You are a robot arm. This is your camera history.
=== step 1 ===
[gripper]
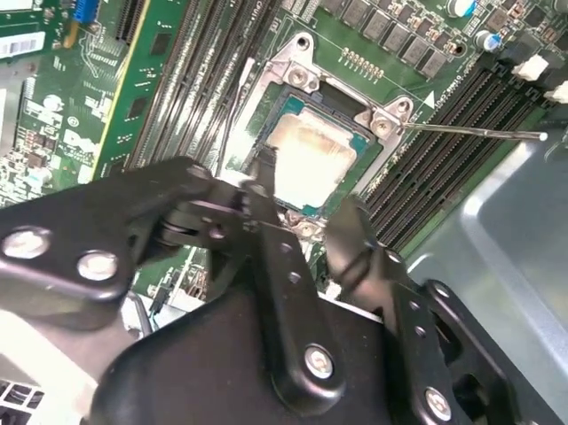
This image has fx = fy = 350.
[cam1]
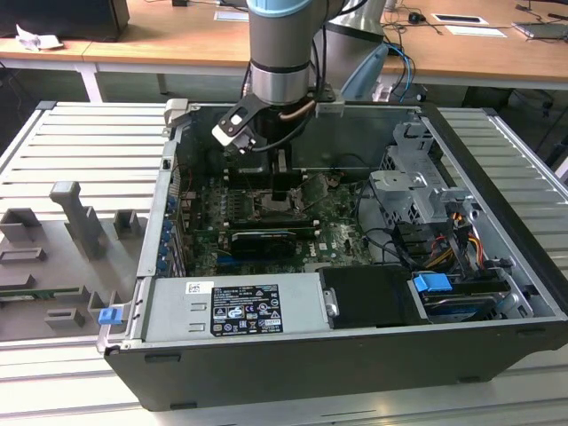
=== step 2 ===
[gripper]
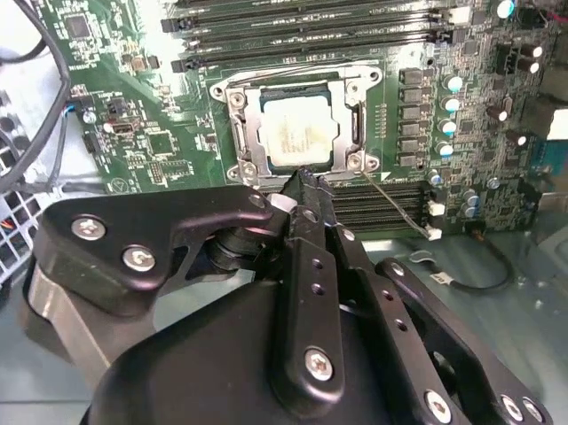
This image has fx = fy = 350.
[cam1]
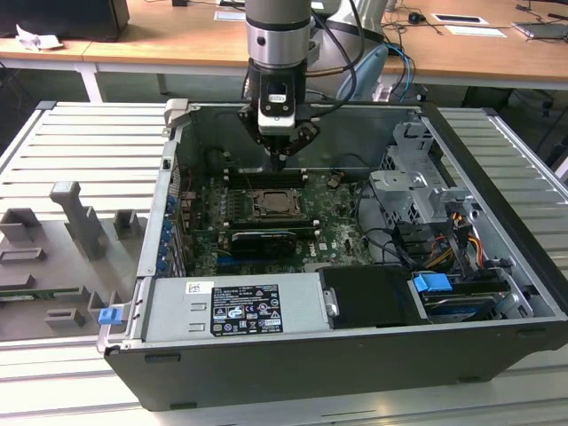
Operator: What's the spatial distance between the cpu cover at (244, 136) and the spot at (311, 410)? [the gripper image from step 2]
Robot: approx 7.3 inches
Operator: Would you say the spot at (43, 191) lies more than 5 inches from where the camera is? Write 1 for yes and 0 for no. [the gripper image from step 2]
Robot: 1
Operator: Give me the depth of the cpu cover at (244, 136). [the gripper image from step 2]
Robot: About 8.8 inches from the camera.
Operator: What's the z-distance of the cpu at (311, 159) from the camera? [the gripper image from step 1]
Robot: It's roughly 6.8 inches from the lens.
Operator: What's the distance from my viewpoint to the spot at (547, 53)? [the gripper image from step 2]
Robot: Roughly 7.6 inches.
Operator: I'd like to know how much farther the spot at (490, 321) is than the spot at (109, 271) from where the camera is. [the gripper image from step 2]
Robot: Approximately 5.2 inches.
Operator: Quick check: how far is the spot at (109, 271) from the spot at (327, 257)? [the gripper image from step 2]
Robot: Just about 2.2 inches.
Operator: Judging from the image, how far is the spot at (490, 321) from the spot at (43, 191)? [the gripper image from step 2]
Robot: It's about 12.5 inches.
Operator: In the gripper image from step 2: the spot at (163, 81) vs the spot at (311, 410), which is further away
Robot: My answer is the spot at (163, 81).
